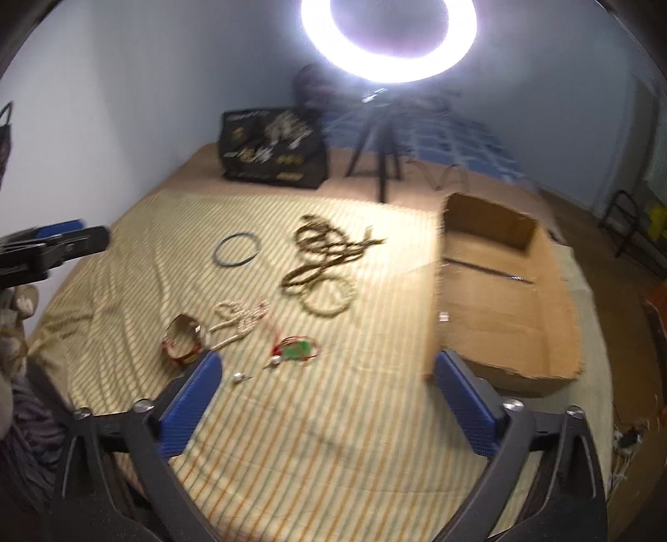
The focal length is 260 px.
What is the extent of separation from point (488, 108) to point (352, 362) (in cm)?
171.6

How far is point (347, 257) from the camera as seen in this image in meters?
0.331

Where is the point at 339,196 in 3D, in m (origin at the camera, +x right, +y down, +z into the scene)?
(0.020, -0.145, 0.445)

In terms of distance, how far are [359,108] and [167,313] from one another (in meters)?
1.155

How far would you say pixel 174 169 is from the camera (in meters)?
0.583

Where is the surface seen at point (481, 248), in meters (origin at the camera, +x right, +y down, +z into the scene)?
(0.227, -0.042, 0.331)

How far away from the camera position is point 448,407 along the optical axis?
7.85 inches

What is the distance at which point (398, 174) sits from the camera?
1.613 feet

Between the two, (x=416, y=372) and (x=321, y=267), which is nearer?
(x=416, y=372)

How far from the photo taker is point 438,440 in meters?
0.180

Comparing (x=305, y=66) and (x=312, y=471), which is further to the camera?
(x=305, y=66)

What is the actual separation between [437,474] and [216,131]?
0.951 m

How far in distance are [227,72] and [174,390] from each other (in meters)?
0.942

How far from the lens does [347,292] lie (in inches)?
11.58

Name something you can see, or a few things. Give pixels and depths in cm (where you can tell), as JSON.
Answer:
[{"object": "pale necklace", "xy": [241, 314]}, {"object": "open cardboard box", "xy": [500, 292], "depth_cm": 27.9}, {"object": "watch", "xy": [184, 340], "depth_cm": 25.6}]

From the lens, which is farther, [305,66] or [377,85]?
[305,66]

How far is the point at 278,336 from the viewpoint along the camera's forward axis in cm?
25.9

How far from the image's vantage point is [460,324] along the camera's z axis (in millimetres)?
254
